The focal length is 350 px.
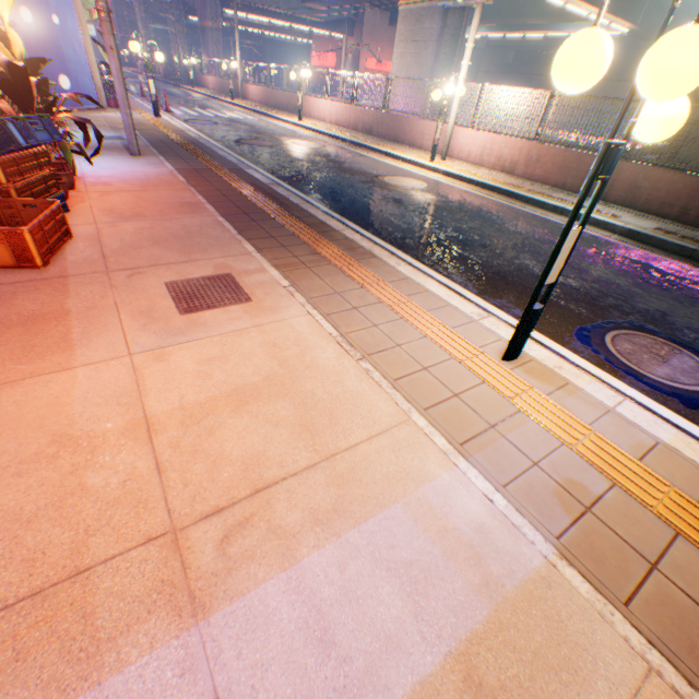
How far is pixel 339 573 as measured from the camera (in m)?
1.60

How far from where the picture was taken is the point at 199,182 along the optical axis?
262 inches

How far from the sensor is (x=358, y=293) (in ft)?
12.5

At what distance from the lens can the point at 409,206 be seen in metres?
7.78

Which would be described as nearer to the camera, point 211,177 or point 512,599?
point 512,599

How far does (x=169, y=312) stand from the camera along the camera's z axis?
3.11 metres

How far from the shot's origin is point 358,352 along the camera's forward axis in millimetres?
2949

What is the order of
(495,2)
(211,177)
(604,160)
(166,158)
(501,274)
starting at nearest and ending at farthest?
1. (604,160)
2. (501,274)
3. (211,177)
4. (166,158)
5. (495,2)

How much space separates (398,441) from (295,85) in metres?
57.5

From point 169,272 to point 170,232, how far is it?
4.01ft

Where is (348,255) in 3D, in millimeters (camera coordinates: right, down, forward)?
(-7, -1250, 4625)

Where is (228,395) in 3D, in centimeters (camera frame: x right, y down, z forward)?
(-83, 32, 239)

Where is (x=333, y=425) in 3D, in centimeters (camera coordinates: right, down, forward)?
(-10, 50, 229)

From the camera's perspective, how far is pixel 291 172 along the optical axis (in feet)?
30.6

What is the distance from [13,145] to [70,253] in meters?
1.17

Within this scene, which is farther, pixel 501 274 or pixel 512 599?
pixel 501 274

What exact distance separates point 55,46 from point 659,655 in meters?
18.1

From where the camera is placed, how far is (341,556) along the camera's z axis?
1658 millimetres

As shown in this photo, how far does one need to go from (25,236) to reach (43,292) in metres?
0.62

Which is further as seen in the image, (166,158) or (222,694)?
(166,158)

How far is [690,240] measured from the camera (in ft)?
23.7

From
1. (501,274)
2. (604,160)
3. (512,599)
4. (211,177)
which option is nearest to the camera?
(512,599)

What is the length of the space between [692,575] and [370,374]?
6.81 ft
